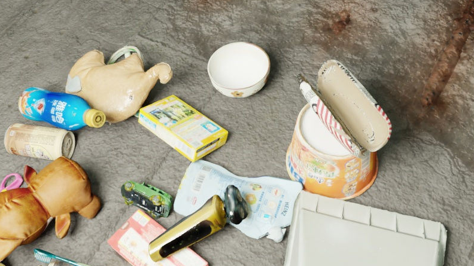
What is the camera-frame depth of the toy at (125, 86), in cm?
100.9
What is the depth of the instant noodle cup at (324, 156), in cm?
87.7
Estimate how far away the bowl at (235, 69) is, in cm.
101.8
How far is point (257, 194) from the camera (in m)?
0.870
